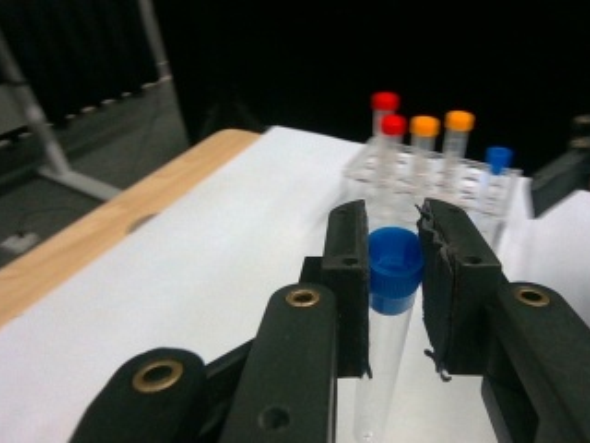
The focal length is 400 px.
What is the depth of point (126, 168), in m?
1.696
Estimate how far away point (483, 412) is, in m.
0.273
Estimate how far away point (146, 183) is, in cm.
52.4
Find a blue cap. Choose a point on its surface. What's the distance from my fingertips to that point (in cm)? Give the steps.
Where the fingertips would meet: at (389, 248), depth ≈ 11.4 cm
Blue cap: at (395, 244), depth ≈ 9.8 cm
Ahead = object depth − fingertip depth = 9.8 − 11.4 = -1.6 cm
Right of the fingertips ≈ 0.0 cm
Down from the fingertips ≈ -0.2 cm
Distance = √(ahead² + right² + down²) = √((-1.6)² + 0.0² + (-0.2)²) = 1.6 cm
